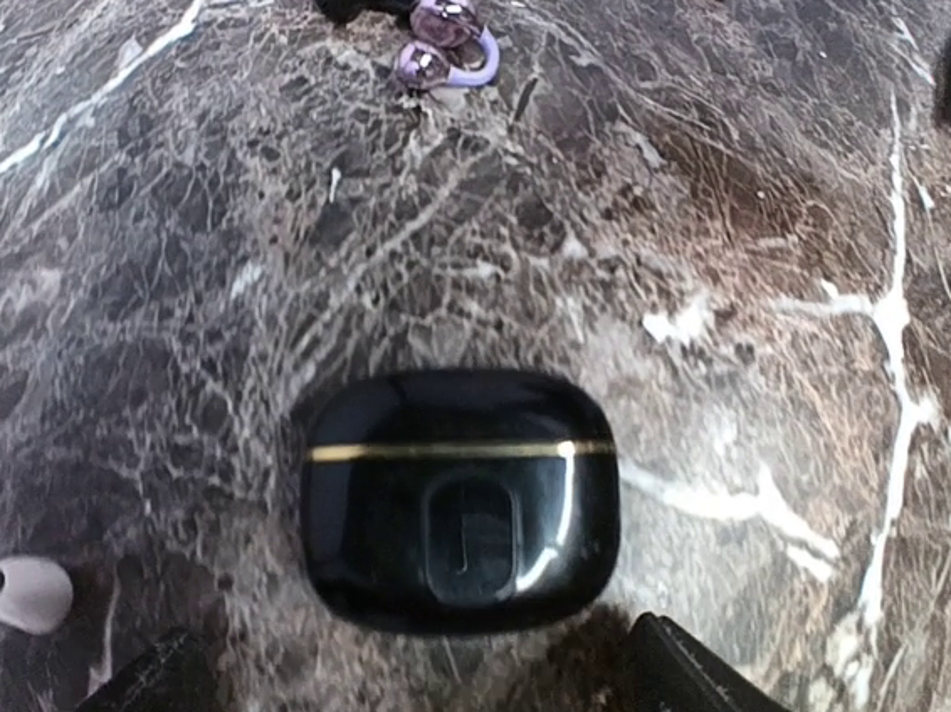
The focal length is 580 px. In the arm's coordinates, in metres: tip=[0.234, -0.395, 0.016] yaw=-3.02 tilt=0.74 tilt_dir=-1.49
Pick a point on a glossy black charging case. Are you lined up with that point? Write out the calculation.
Glossy black charging case: at (459, 502)
Spot straight below the gripper: (422, 656)
Error right in the picture ≈ 0.005 m
Error up in the picture ≈ 0.028 m
Picture right, in the arm's axes = (cos(yaw), sin(yaw)) = (cos(-3.02), sin(-3.02)) = (-0.993, -0.121)
Picture up, in the arm's axes = (-sin(yaw), cos(yaw)) = (0.121, -0.993)
Move = error right × picture right + error up × picture up = 0.005 × (-0.993, -0.121) + 0.028 × (0.121, -0.993) = (-0.002, -0.028) m
Target = tip + move = (0.234, -0.395) + (-0.002, -0.028) = (0.232, -0.423) m
Distance to move = √((-0.002)² + (-0.028)²) = 0.028 m
Lined up (within 0.02 m)? 0.028 ≥ 0.02, so no
